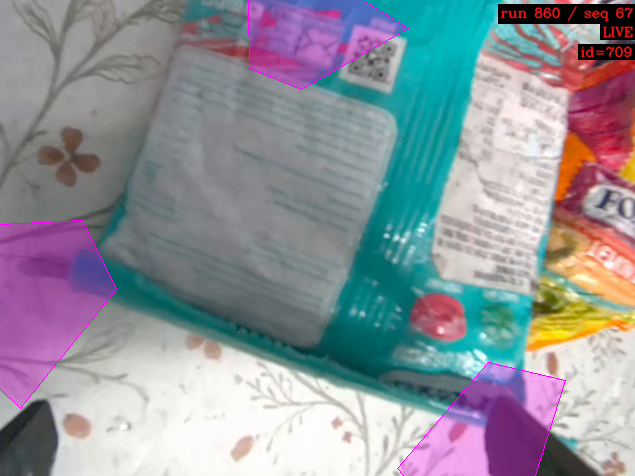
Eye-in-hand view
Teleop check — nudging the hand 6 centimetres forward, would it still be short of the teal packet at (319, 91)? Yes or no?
no

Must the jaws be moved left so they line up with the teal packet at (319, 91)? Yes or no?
no

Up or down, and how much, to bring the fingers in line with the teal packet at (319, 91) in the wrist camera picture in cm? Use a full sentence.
The end-effector-frame vertical offset from the gripper line to the teal packet at (319, 91) comes out to 6.0 centimetres up.

